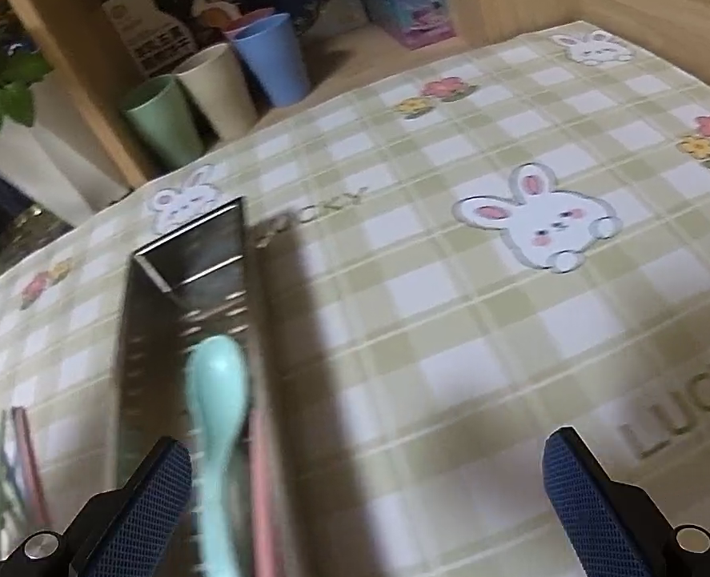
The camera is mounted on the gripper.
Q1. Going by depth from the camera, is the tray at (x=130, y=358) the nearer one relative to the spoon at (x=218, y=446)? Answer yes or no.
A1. no

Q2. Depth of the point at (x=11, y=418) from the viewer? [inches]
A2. 13 inches

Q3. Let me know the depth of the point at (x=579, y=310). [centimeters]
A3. 23 centimeters

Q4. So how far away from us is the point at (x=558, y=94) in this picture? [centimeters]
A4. 37 centimeters

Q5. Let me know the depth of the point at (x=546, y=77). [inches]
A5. 16 inches

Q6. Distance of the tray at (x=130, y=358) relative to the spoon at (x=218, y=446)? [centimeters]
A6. 9 centimeters

